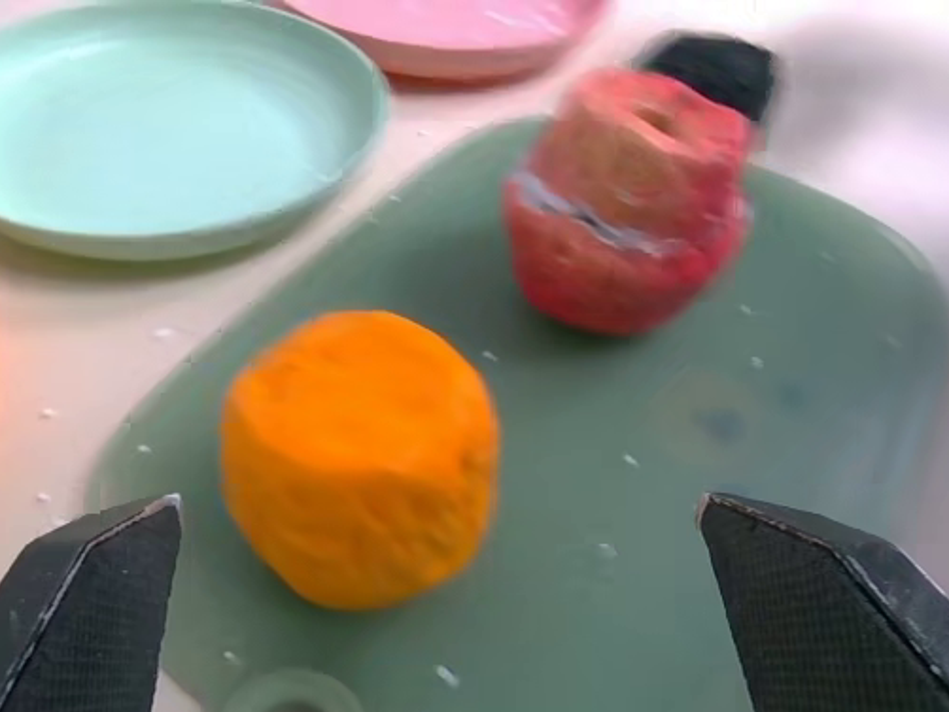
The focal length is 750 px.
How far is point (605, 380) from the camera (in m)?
0.24
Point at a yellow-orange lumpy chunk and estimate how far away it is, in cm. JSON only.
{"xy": [362, 425], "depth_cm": 15.7}
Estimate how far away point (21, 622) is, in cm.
6.5
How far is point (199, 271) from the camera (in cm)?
27.3
